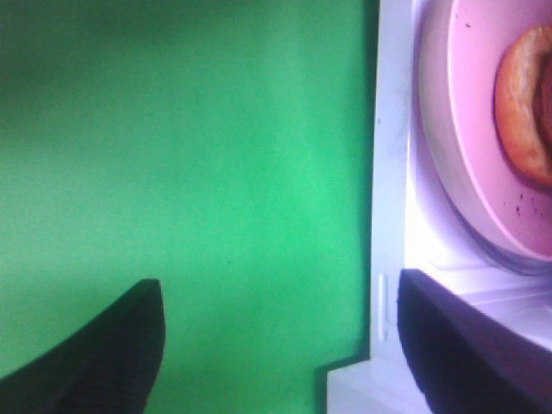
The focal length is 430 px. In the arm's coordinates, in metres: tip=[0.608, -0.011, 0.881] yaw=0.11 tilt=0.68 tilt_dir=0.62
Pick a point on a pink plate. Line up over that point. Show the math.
Pink plate: pixel (468, 34)
Spot straight below the gripper: (137, 244)
Offset right in the picture ~ 0.196 m
Offset up in the picture ~ 0.124 m
Picture right, in the arm's axes = (cos(yaw), sin(yaw)) = (cos(0.11), sin(0.11)) = (0.994, 0.110)
Picture up, in the arm's axes = (-sin(yaw), cos(yaw)) = (-0.110, 0.994)
Move = offset right * picture right + offset up * picture up = 0.196 * (0.994, 0.110) + 0.124 * (-0.110, 0.994) = (0.181, 0.145) m
New position = tip + move = (0.608, -0.011) + (0.181, 0.145) = (0.789, 0.134) m
Distance to move = sqrt(0.181**2 + 0.145**2) = 0.232 m
Already lined up (within 0.02 m)? 0.232 >= 0.02, so no
